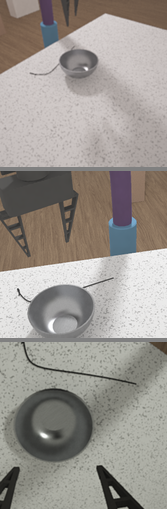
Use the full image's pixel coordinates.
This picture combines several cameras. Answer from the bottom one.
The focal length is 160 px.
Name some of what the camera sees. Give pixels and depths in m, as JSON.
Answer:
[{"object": "bowl", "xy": [54, 425], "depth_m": 0.330}]

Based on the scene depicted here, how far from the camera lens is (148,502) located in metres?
0.502

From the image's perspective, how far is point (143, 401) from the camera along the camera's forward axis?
348 millimetres

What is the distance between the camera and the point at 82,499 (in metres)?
0.438

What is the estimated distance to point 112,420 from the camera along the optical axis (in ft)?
1.157

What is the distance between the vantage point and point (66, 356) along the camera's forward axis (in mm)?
285

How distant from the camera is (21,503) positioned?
16.28 inches

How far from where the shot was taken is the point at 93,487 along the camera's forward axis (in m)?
0.423

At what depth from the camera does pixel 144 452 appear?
404 mm
